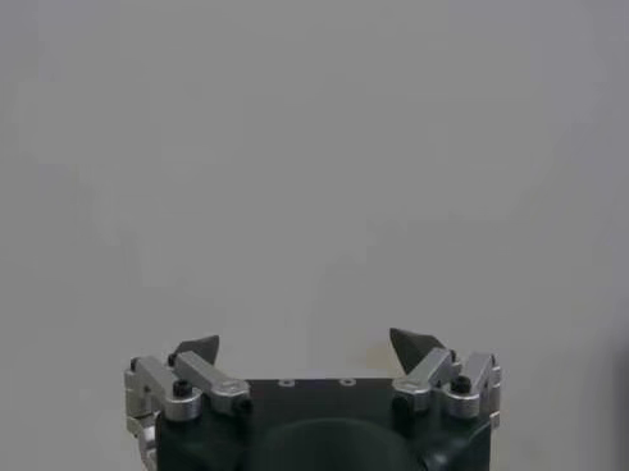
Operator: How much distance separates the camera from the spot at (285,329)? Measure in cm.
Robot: ~58.0 cm
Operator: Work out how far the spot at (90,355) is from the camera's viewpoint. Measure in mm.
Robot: ~564 mm
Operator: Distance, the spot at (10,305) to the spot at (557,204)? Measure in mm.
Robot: ~803 mm
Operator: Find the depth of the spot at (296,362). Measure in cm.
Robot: ~57.7 cm
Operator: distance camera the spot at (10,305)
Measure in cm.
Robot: ~56.1 cm
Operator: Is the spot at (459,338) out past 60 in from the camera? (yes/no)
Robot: No
